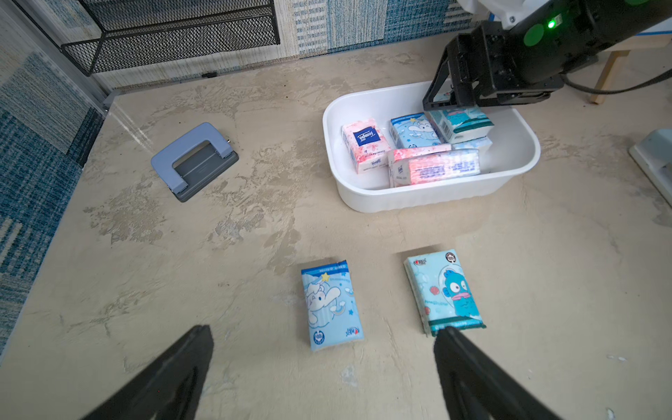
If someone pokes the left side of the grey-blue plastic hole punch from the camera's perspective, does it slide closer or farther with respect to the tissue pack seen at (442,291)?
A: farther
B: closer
B: closer
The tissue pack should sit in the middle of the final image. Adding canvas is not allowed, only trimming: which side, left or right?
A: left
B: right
A: left
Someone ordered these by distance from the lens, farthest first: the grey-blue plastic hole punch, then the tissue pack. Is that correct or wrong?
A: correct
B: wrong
A: correct
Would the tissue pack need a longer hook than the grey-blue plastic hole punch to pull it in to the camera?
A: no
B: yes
A: no
